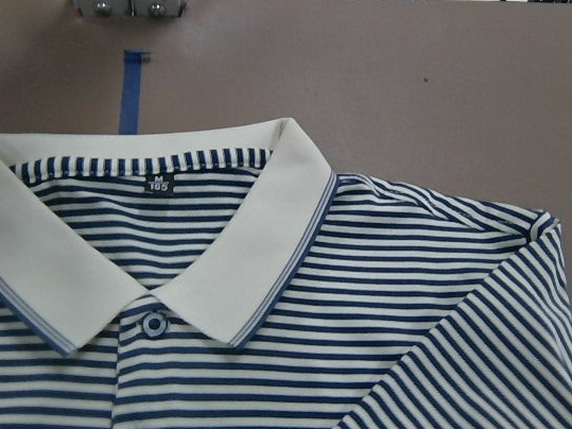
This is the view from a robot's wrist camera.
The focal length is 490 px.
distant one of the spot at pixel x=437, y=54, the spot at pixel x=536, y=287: The spot at pixel x=437, y=54.
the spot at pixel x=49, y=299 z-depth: 0.215 m.
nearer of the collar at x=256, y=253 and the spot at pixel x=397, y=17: The collar at x=256, y=253.
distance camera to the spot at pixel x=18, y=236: 0.225 m.
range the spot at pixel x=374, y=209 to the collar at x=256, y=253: 0.067 m.
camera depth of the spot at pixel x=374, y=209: 0.259 m.
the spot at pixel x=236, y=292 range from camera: 0.229 m.
